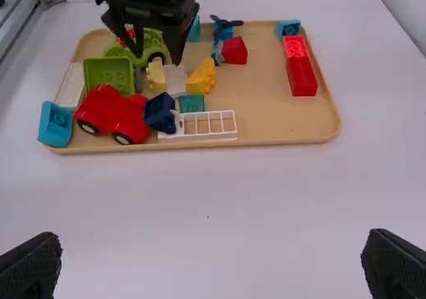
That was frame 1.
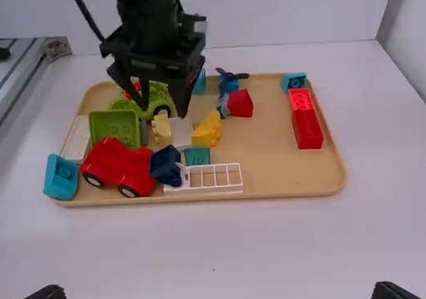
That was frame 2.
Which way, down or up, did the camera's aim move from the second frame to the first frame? down
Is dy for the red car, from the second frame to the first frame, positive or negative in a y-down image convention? negative
